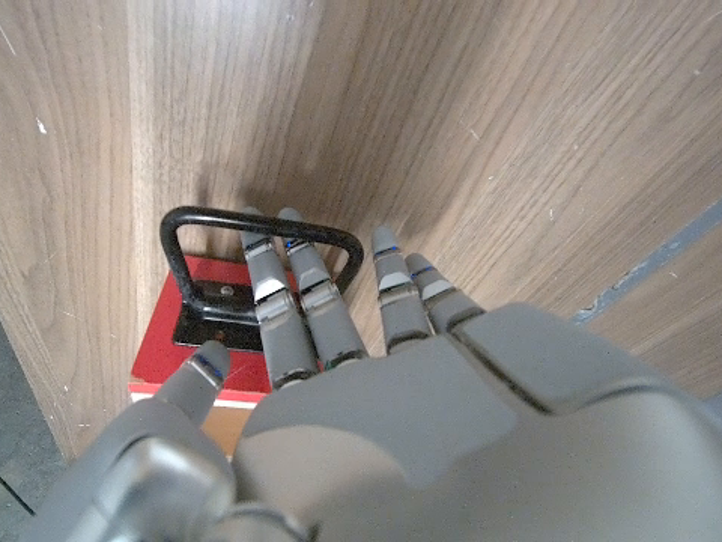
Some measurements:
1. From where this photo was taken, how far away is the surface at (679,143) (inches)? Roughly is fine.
~9 in
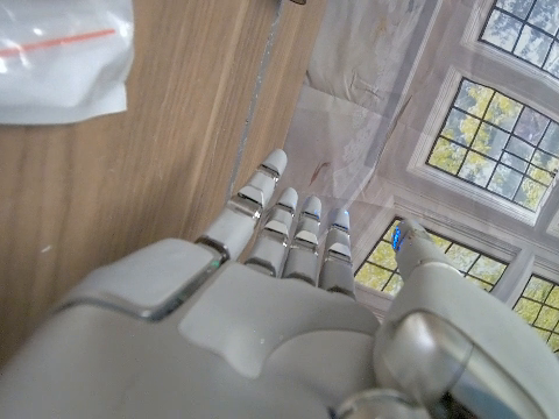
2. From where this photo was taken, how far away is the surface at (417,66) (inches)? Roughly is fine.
~19 in
